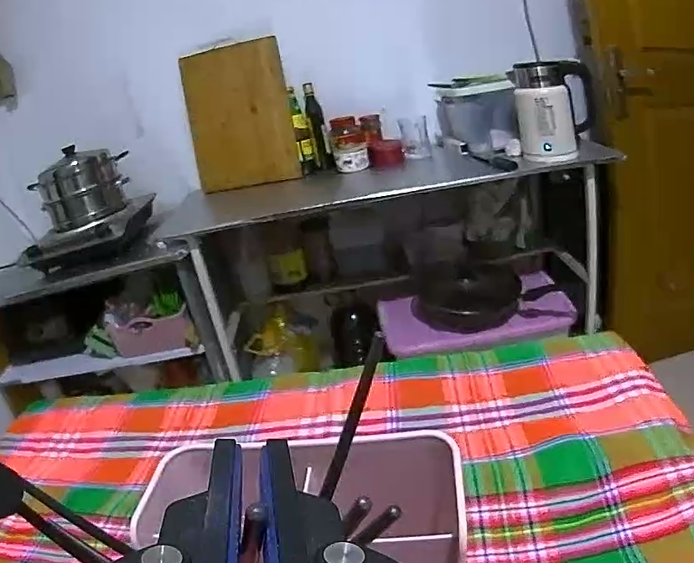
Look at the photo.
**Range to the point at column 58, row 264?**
46.2 in

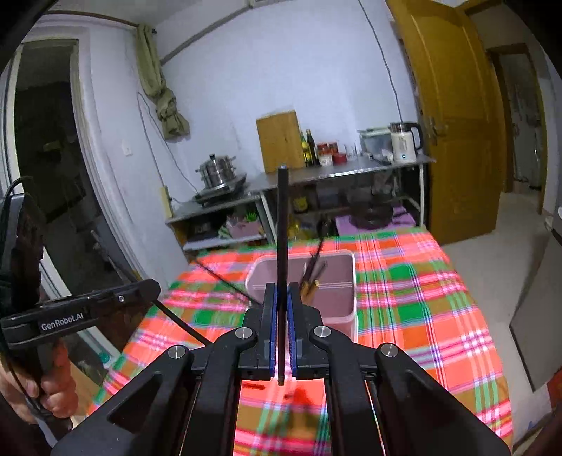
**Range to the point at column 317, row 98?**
51.9 in

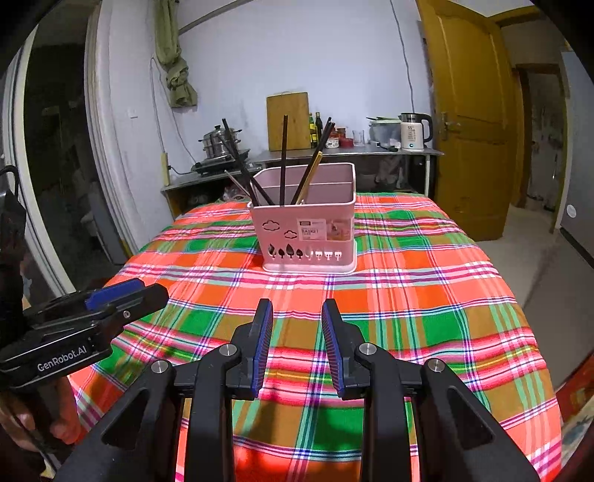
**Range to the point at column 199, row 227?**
21.1 in

